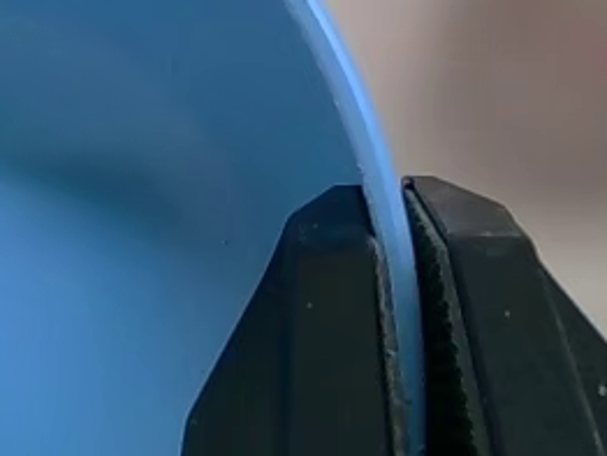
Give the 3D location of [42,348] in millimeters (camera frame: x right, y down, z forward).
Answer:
(-37, 17, 132)

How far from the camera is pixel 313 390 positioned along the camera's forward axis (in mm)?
66

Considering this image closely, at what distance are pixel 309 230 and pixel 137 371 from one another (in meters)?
0.057

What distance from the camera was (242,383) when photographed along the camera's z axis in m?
0.069

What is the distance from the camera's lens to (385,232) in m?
0.079

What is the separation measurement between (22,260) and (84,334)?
0.58 inches

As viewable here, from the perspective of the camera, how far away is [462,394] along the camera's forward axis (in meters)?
0.067

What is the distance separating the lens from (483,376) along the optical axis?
6.6 cm

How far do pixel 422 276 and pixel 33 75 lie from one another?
0.071 meters

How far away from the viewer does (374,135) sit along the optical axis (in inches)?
3.16

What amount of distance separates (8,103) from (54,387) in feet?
0.134

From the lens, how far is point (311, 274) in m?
0.074

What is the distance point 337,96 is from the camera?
8.1 centimetres

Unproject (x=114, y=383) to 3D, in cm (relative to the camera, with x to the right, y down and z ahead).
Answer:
(-2.6, 2.1, 12.8)

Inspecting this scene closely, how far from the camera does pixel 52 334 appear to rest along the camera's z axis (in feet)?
0.432

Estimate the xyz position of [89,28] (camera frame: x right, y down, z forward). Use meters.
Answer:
(-0.028, -0.026, 0.117)
